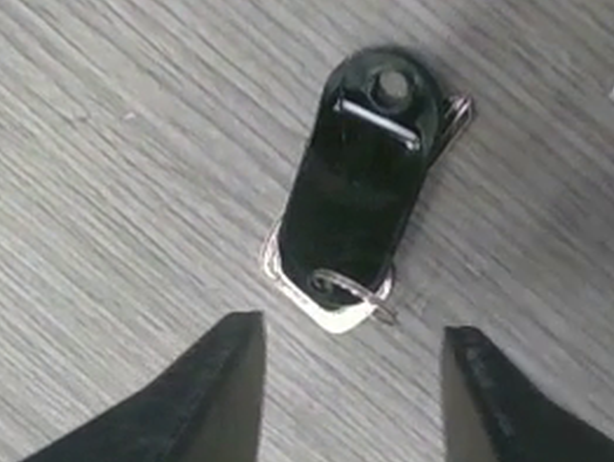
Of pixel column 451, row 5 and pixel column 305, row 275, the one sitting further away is pixel column 305, row 275.
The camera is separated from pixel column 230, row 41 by 6.4 in.
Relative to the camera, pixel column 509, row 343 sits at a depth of 6.5 in.
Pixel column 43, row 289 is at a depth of 8.1 in.
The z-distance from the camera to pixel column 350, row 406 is 7.3 in.
